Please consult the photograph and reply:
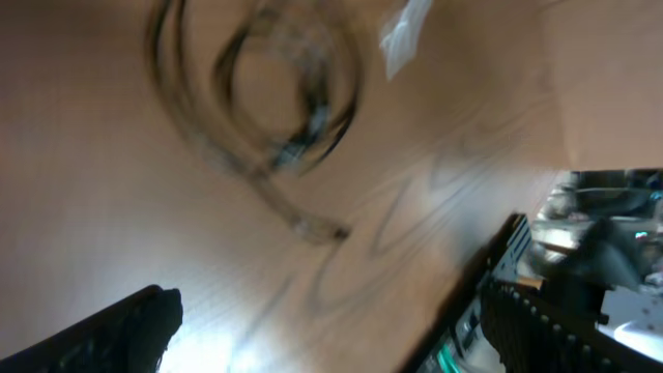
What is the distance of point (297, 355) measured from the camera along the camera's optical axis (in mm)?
312

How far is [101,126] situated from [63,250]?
0.076 meters

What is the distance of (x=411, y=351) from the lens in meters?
0.435

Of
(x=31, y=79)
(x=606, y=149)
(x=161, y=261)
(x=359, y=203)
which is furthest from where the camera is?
(x=606, y=149)

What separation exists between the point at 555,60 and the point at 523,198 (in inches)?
13.53

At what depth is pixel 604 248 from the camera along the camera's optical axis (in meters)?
1.412

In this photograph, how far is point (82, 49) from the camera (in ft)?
0.647

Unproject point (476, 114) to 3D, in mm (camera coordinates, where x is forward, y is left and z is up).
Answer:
(513, -217, 111)

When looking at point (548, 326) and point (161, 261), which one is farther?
point (161, 261)

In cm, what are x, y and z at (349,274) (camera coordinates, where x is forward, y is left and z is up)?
(35.0, -1.6, -9.1)

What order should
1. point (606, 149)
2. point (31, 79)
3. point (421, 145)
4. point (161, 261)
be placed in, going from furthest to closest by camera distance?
point (606, 149) → point (421, 145) → point (161, 261) → point (31, 79)

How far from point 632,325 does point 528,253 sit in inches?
10.48

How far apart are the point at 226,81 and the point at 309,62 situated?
8.4cm

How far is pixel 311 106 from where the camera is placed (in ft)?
1.013

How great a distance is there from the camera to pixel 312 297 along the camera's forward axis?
1.049 feet

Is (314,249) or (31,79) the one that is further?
(314,249)

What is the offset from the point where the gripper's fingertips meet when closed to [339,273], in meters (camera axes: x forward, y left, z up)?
(0.246, -0.006, -0.053)

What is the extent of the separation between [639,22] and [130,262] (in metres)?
0.931

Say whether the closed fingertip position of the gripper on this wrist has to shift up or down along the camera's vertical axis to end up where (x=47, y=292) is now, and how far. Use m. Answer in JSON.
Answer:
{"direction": "down", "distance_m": 0.027}

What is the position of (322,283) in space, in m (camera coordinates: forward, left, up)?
(0.327, 0.011, -0.094)

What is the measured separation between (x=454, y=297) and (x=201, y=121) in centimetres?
43.1

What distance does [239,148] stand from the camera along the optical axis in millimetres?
265

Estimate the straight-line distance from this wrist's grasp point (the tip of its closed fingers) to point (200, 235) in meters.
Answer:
0.181

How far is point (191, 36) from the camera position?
0.779ft

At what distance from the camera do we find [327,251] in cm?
32.9

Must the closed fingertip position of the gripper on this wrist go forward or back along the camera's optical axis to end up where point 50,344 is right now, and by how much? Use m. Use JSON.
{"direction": "back", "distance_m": 0.033}

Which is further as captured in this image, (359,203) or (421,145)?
(421,145)
